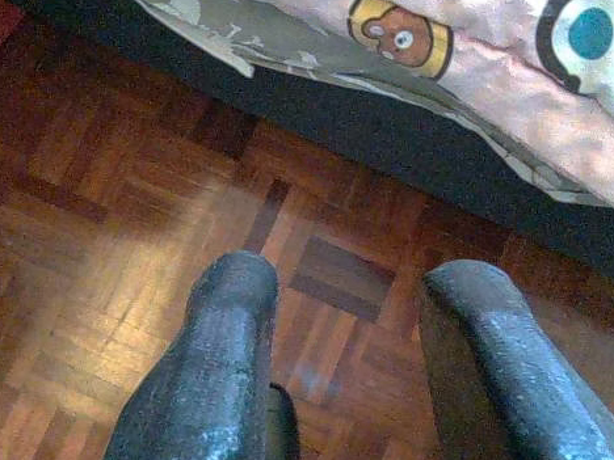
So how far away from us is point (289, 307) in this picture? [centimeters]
71.3 cm.
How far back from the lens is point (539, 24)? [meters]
0.318 m.
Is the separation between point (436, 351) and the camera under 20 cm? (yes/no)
Yes.
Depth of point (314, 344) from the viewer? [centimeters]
70.9 cm.
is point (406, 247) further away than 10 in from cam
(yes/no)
Yes.
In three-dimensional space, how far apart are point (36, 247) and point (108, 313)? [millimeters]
130 mm.
